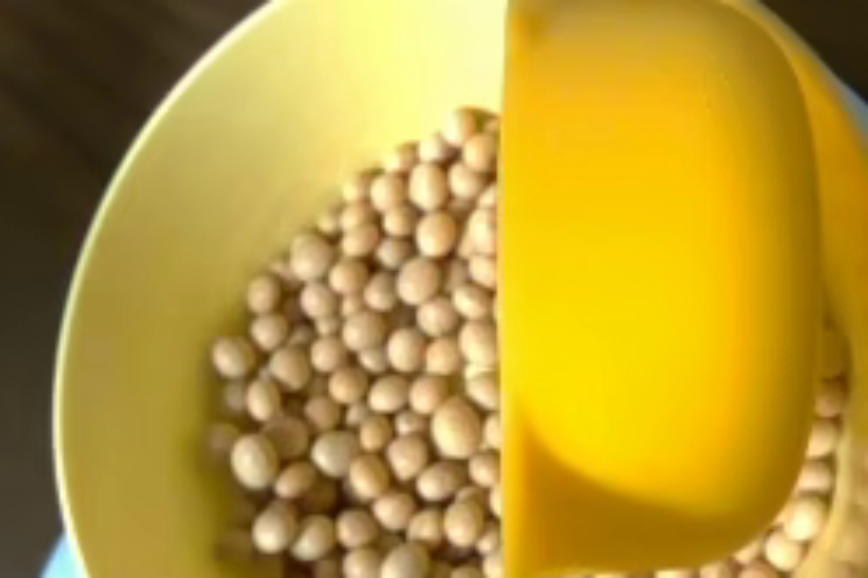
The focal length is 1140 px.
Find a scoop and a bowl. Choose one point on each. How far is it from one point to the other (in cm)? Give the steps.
Scoop: pixel (656, 176), depth ≈ 10.8 cm
Bowl: pixel (330, 82), depth ≈ 17.7 cm
Difference in the image plane ≈ 4.8 cm
Depth difference = 17.7 - 10.8 = 6.9 cm
Distance = √(difference in the image plane² + depth difference²) = √(4.8² + 6.9²) = 8.4 cm
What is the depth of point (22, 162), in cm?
29.5
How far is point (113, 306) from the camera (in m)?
0.178
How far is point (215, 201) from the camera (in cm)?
18.3
